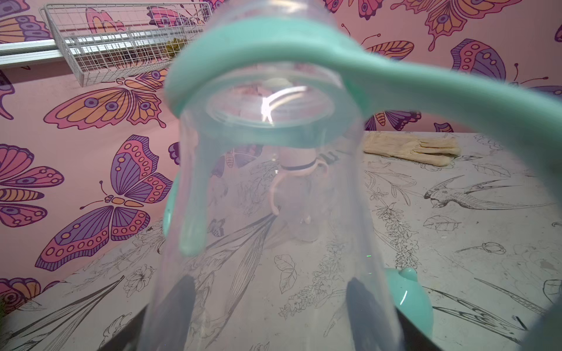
1. From where the camera sits, does the spot at pixel x=72, y=137 lie nearer than the spot at pixel x=402, y=251? Answer yes or no.
No.
2. Camera distance of the spot at pixel x=365, y=20? I need it in metres.
0.594 m.
3. From the camera's point of view, is the spot at pixel x=502, y=305 or the spot at pixel x=52, y=112 farther away?
The spot at pixel x=52, y=112.
4. camera to the spot at pixel x=87, y=28 distance pls
I need it in metres.
0.420 m.
5. How far does the spot at pixel x=106, y=293 lie from the point of view of this shot? I need it in metres.
0.361 m.
